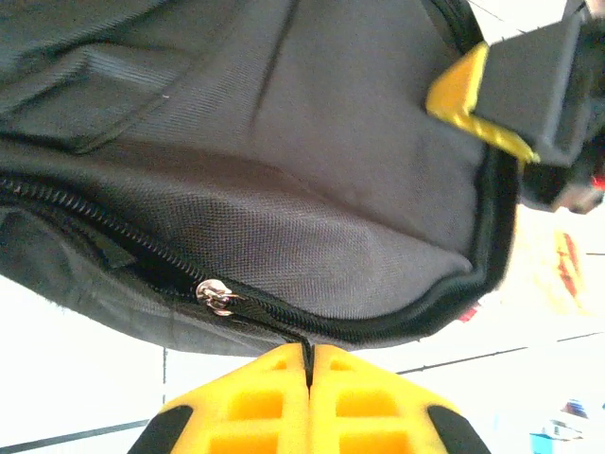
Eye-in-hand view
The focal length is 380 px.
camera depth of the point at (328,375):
7.5 cm.
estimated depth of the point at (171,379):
20.1 cm.
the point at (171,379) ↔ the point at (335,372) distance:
15.5 cm.
